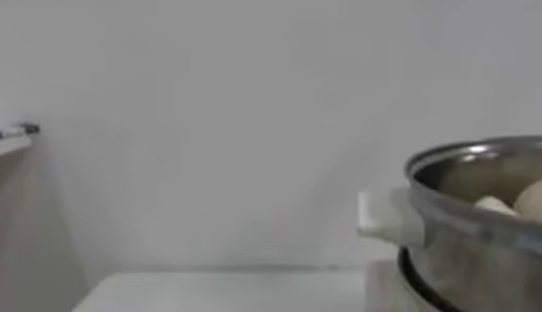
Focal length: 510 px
What distance is the spot at pixel (479,99) from the camera at in centimeters? Don't use digits. -> Sixty-five centimetres.
How far is the spot at pixel (445,127) from me, looking through this camera in centimeters? Don't use digits. -> Sixty-seven centimetres.
Please report the distance between the lens and the spot at pixel (119,98). Answer in centimeters. Don't use digits. -> Seventy-one centimetres.
Is the spot at pixel (425,125) in excess of 40 centimetres from the lens? Yes or no? -> Yes.
How far from the camera would you say the spot at pixel (17,226) is in centimeters? Don't use digits. -> Seventy-six centimetres.
Distance of the spot at pixel (425,125) relative to the spot at pixel (17,226) in centimeters? Don't use digits. -> Sixty centimetres.
